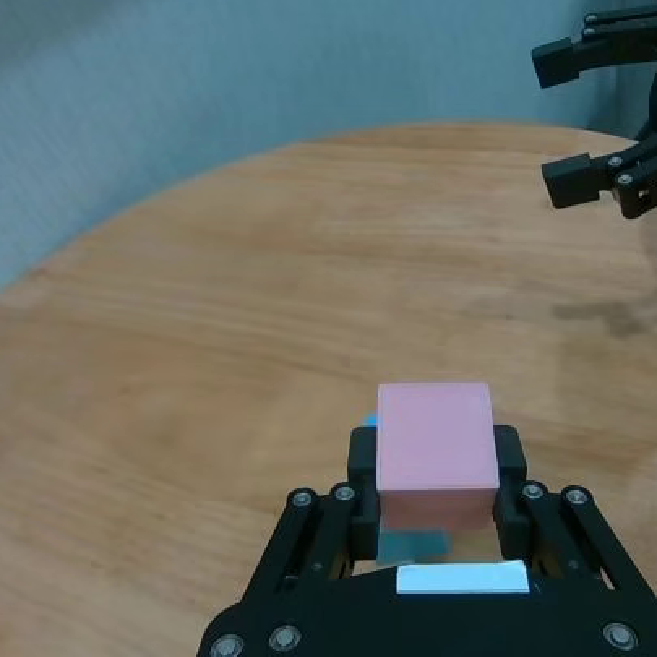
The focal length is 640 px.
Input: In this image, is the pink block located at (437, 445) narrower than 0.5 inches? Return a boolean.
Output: False
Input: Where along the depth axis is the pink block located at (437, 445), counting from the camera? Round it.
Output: Approximately 0.16 metres.
